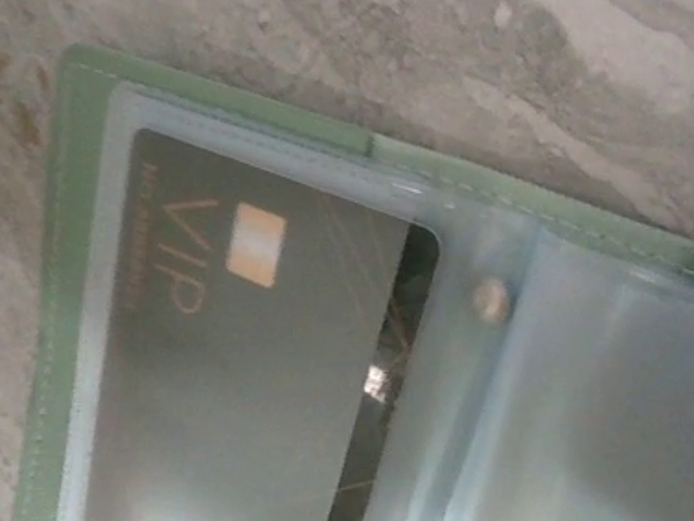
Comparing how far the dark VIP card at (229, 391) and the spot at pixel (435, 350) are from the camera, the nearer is the spot at pixel (435, 350).
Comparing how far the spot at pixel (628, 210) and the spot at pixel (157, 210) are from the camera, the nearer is the spot at pixel (628, 210).
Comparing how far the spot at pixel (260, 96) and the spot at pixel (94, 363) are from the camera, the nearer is the spot at pixel (260, 96).
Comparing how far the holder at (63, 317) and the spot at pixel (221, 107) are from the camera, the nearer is the spot at pixel (221, 107).
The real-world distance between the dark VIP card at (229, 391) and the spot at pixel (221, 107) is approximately 4.8 cm.
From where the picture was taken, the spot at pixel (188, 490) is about 13.3 cm away.
